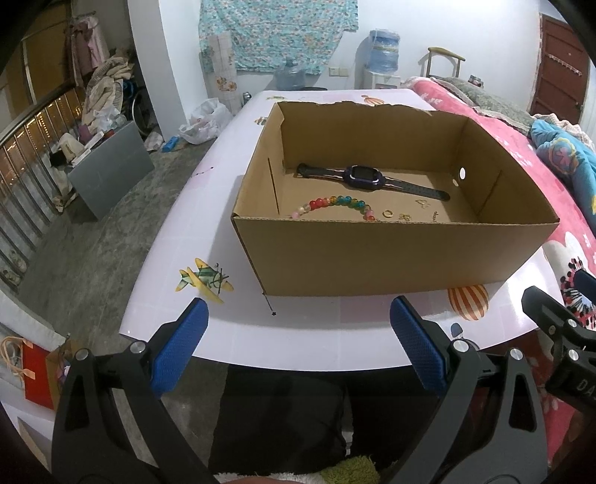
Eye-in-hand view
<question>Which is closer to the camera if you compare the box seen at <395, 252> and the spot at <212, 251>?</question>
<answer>The box seen at <395, 252>.</answer>
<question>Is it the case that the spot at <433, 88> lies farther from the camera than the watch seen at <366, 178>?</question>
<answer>Yes.</answer>
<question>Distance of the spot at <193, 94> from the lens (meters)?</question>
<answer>About 1.45 meters.</answer>
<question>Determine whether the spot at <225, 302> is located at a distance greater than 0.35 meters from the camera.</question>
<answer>No.</answer>
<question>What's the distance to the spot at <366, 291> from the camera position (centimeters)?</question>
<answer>About 21 centimeters.</answer>
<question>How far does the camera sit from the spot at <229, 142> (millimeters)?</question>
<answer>About 429 millimeters.</answer>
